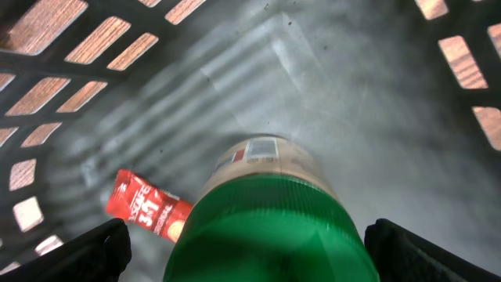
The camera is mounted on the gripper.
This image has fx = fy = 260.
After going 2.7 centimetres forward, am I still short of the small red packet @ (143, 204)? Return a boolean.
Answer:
true
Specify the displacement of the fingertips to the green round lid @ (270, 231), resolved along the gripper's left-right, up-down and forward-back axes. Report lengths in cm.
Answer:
right 0.6, up 2.0, back 2.0
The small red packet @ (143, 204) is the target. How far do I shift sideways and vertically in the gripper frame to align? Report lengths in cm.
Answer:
left 6.4, down 3.0
